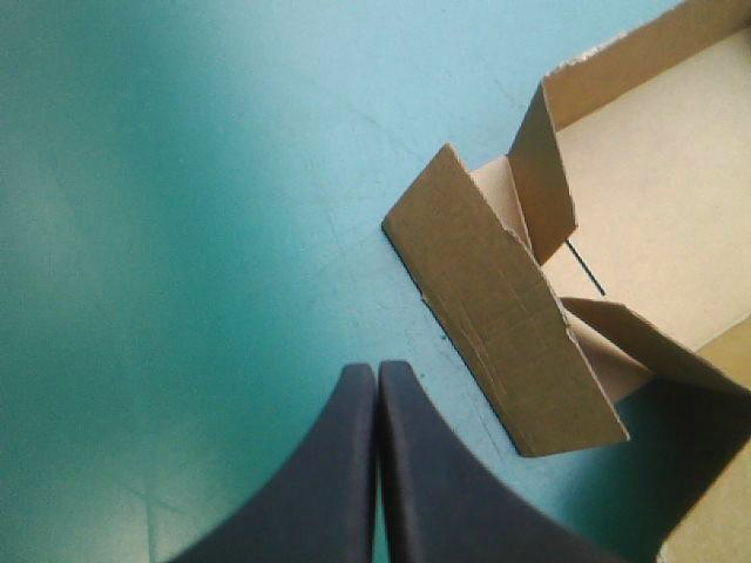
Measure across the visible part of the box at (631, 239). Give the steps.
Physical size: about 20.2 cm
Edge pixels: (546, 76), (708, 388)
Size in pixels = sqrt((708 - 546)^2 + (388 - 76)^2) = 352 px
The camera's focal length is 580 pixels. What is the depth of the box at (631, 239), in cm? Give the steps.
Distance from the camera = focal length * physical size / size in pixels = 580 * 20.2 / 352 = 33.3 cm
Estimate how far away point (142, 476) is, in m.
0.363
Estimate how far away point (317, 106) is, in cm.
43.2
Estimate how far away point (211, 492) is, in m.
0.360
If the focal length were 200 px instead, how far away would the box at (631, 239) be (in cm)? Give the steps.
Distance from the camera = focal length * physical size / size in pixels = 200 * 20.2 / 352 = 11.5 cm
